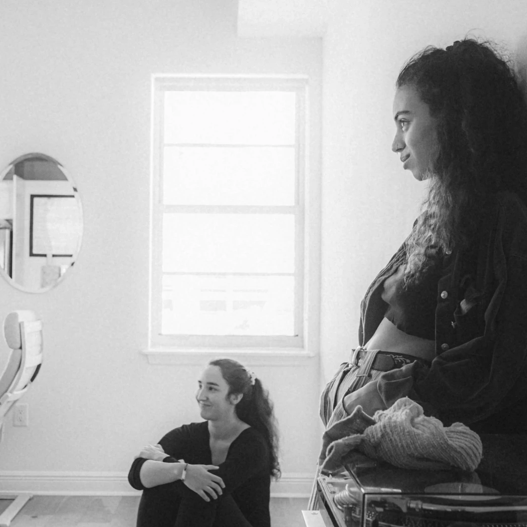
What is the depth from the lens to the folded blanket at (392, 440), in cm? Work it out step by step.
Opposite edges: (327, 446), (482, 444)
Real size across the view: about 23.2 cm
Apparent size = sqrt((482 - 327)^2 + (446 - 444)^2) = 155 px
Focal length: about 810 px
Distance from the camera = focal length * real size / apparent size = 810 * 23.2 / 155 = 121.2 cm
